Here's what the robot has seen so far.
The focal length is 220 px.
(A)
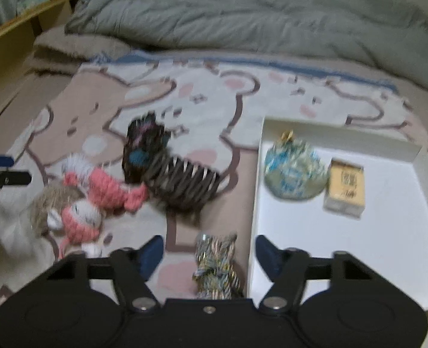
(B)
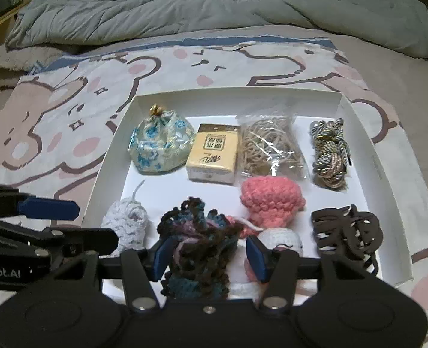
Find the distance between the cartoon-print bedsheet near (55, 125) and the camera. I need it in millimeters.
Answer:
367
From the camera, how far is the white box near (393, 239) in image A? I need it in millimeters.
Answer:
225
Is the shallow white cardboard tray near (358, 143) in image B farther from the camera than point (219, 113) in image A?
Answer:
no
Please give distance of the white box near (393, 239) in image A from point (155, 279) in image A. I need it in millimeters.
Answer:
315
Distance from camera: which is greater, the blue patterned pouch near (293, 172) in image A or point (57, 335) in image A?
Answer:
blue patterned pouch near (293, 172) in image A
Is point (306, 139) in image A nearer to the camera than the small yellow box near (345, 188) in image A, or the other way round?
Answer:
small yellow box near (345, 188) in image A
